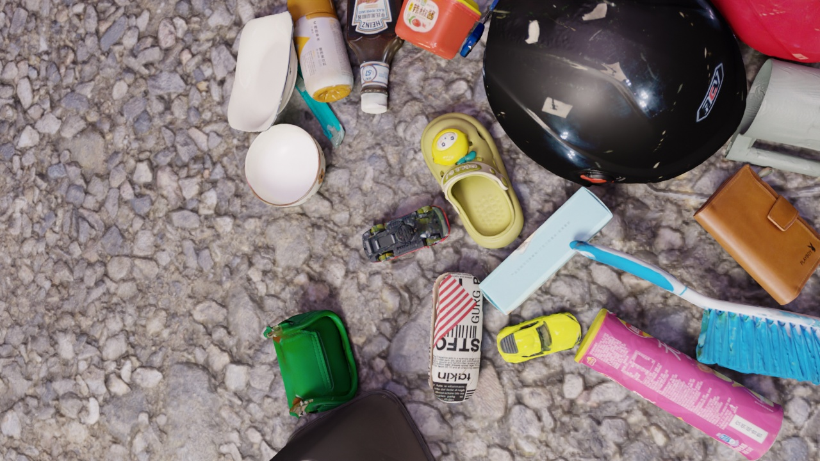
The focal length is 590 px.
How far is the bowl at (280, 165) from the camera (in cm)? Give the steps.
Opposite edges: (283, 123), (283, 207)
Actual span ≈ 11.7 cm
Span in pixels = 207 − 123 = 84 px
Depth = focal length × actual span ÷ span in pixels = 590 × 11.7 ÷ 84 = 82.2 cm
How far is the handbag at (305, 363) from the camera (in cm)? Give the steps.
Opposite edges: (298, 314), (330, 409)
Actual span ≈ 13.1 cm
Span in pixels = √((330 − 298)² + (409 − 314)²) = 100 px
Depth = focal length × actual span ÷ span in pixels = 590 × 13.1 ÷ 100 = 77.3 cm
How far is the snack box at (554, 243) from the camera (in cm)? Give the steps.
Opposite edges: (491, 303), (601, 200)
Actual span ≈ 18.2 cm
Span in pixels = √((601 − 491)² + (303 − 200)²) = 151 px
Depth = focal length × actual span ÷ span in pixels = 590 × 18.2 ÷ 151 = 71.1 cm
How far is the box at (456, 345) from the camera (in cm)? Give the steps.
Opposite edges: (459, 272), (453, 402)
Actual span ≈ 16.7 cm
Span in pixels = √((459 − 453)² + (402 − 272)²) = 130 px
Depth = focal length × actual span ÷ span in pixels = 590 × 16.7 ÷ 130 = 75.8 cm
